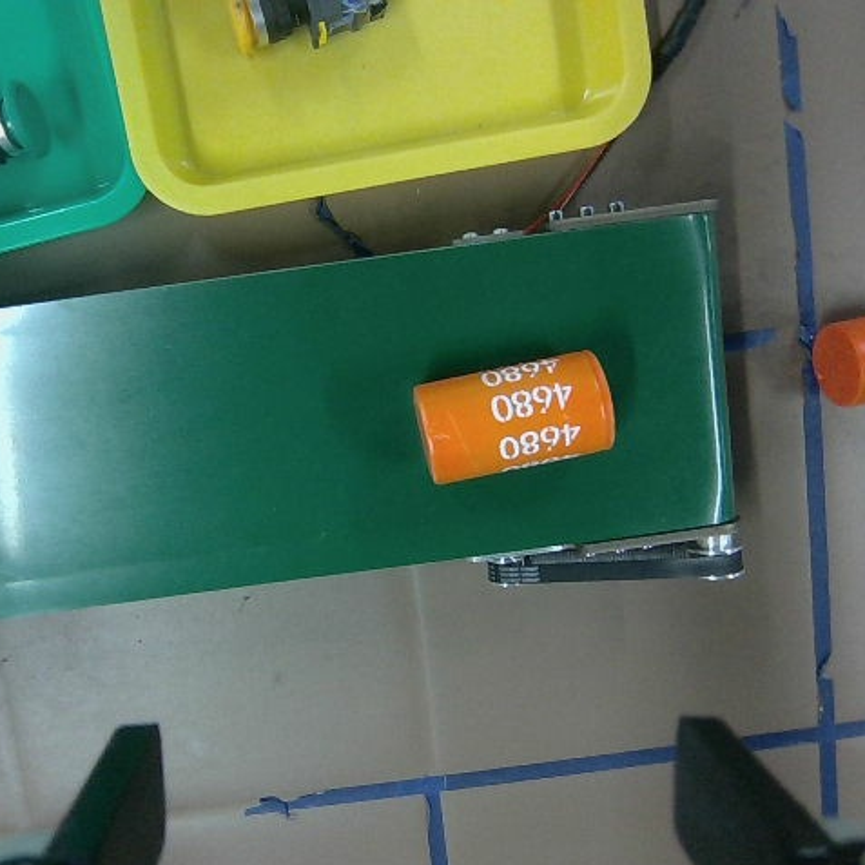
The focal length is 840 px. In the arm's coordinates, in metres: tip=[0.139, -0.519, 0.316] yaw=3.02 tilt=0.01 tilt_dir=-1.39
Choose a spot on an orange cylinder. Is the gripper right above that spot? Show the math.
Orange cylinder: at (535, 412)
Where the gripper would land: (381, 515)
Error right in the image ≈ 0.068 m
Error up in the image ≈ 0.051 m
Image right, in the arm's axes = (cos(yaw), sin(yaw)) = (cos(3.02), sin(3.02)) = (-0.993, 0.121)
Image up, in the arm's axes = (-sin(yaw), cos(yaw)) = (-0.121, -0.993)
Move = error right * image right + error up * image up = 0.068 * (-0.993, 0.121) + 0.051 * (-0.121, -0.993) = (-0.074, -0.042) m
Target = tip + move = (0.139, -0.519) + (-0.074, -0.042) = (0.065, -0.561) m
Distance to move = sqrt((-0.074)^2 + (-0.042)^2) = 0.085 m
Lined up (within 0.02 m)? 0.085 >= 0.02, so no
